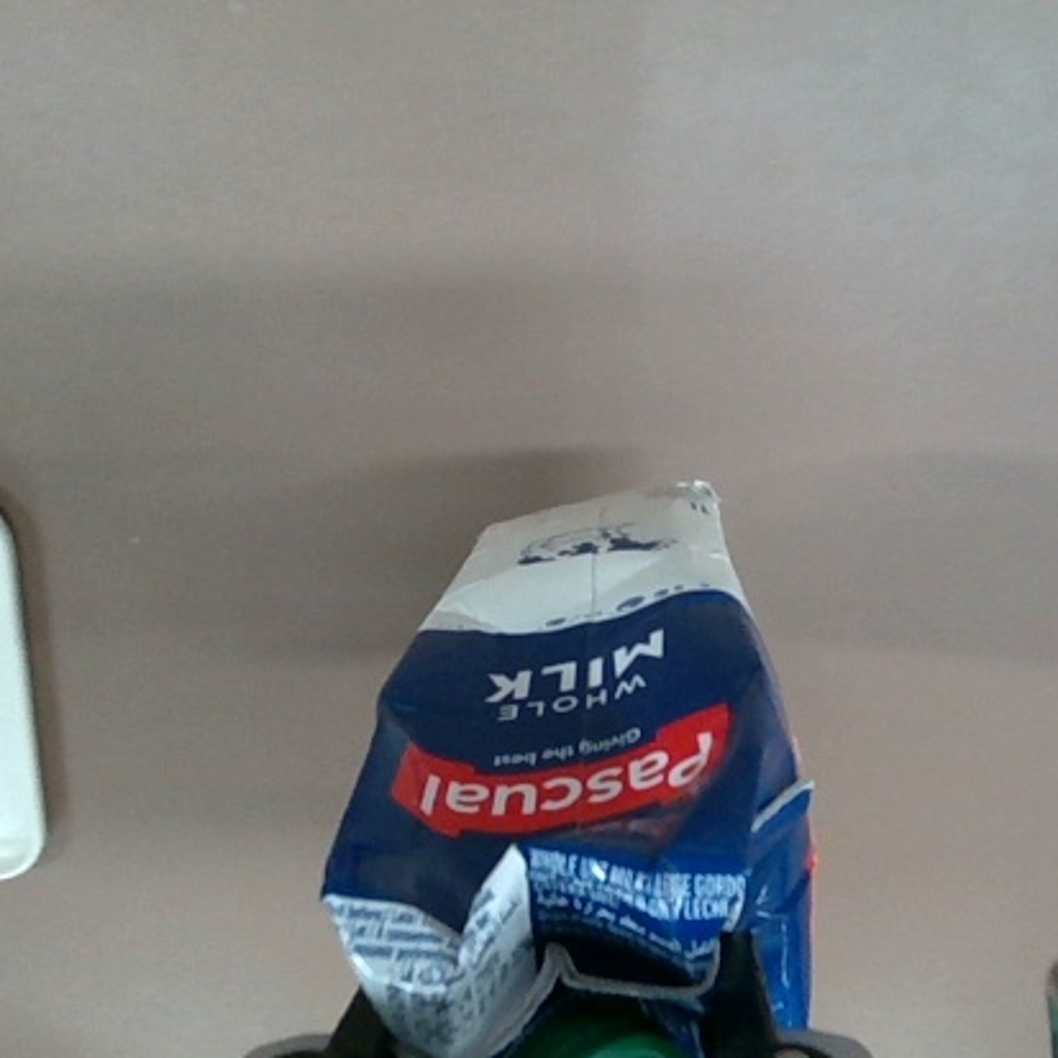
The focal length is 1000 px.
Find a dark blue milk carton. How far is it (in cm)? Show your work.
Position in the image: (580, 805)
Edges: (340, 937), (807, 791)
Size in the image = √((807 − 340)² + (937 − 791)²) = 489 px
Actual size ≈ 7.5 cm
Distance = focal length × actual size ÷ size in the image = 1000 × 7.5 ÷ 489 = 15.3 cm
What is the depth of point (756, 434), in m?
0.410
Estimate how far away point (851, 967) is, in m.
0.518
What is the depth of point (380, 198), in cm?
38.4
